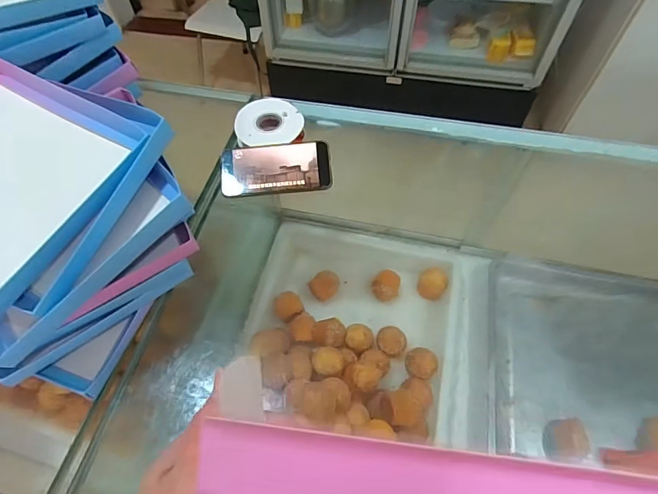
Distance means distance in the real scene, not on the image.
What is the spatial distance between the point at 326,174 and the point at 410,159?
1.154m

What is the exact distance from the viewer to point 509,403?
0.770 m

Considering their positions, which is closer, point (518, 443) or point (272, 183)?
point (272, 183)

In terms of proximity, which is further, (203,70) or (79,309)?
(203,70)

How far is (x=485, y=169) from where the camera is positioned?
5.079 feet

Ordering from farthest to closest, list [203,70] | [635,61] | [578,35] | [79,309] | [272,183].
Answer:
[203,70]
[578,35]
[635,61]
[272,183]
[79,309]

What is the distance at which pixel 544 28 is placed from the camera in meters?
1.573

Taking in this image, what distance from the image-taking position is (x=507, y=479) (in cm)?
12.0

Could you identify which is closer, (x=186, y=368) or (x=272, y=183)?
(x=272, y=183)

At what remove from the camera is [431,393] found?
739 mm

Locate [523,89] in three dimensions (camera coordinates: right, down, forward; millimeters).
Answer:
(789, -643, 1726)

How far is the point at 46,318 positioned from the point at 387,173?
1499 millimetres

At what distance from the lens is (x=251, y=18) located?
2.055 metres

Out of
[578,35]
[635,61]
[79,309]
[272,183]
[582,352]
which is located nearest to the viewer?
[79,309]

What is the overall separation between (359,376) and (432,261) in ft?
1.016

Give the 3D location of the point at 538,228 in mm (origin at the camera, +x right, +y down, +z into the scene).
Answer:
(702, -61, 1427)

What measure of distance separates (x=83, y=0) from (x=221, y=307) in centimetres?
53.7

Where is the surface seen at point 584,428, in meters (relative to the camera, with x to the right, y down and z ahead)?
(0.419, 0.299, 0.701)

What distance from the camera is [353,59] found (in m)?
1.819

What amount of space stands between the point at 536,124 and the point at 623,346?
149.9cm

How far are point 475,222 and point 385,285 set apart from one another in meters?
0.909

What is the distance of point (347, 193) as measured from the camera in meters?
1.790

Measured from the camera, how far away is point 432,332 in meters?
0.835
